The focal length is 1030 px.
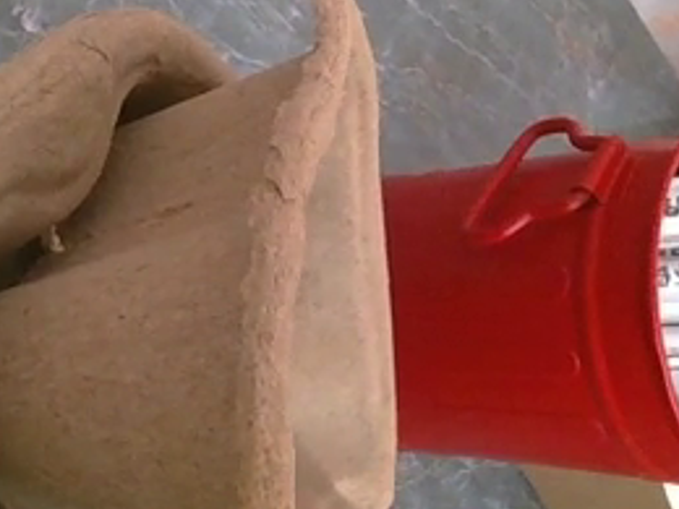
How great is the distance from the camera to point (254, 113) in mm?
109

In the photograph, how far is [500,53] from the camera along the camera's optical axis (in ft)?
1.27

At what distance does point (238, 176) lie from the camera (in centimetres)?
10.3

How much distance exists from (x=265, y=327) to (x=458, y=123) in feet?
0.95

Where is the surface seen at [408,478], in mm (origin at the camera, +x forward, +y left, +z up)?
(339, -22, -74)

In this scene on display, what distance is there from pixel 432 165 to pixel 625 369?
133 mm

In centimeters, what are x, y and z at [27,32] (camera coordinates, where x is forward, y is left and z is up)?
(25.6, 7.9, 5.6)

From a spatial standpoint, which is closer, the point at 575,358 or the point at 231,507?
the point at 231,507

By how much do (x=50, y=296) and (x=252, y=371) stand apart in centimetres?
2.9

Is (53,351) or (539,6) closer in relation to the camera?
(53,351)

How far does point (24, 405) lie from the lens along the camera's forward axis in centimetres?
10.1

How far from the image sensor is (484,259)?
10.61 inches

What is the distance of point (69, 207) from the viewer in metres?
0.11

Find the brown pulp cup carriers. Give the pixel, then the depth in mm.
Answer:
(92,392), 98 mm

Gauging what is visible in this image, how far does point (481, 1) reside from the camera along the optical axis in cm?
38.1

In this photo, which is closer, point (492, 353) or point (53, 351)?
point (53, 351)

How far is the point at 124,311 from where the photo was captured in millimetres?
99

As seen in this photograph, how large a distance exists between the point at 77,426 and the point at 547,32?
1.121 ft
